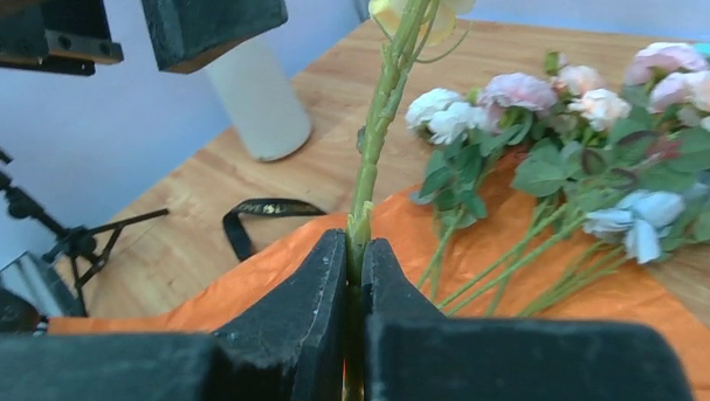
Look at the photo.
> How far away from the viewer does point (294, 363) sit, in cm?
5.8 cm from the camera.
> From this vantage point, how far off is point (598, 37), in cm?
Around 66.6 cm.
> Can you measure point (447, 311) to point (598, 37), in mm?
~466 mm
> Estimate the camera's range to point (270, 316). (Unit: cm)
8.6 cm from the camera.
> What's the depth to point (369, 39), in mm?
Around 898 mm.
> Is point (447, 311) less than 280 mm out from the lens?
Nope.
